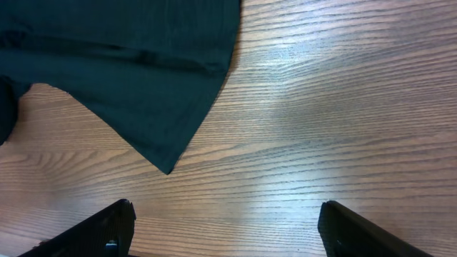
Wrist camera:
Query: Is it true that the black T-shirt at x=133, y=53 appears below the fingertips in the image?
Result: No.
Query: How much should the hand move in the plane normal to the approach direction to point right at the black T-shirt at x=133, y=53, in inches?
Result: 5.1 in to the left, 1.2 in up.
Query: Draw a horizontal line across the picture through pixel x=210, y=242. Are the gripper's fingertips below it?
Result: No.
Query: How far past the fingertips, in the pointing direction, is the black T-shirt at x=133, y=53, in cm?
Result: 26.0 cm.
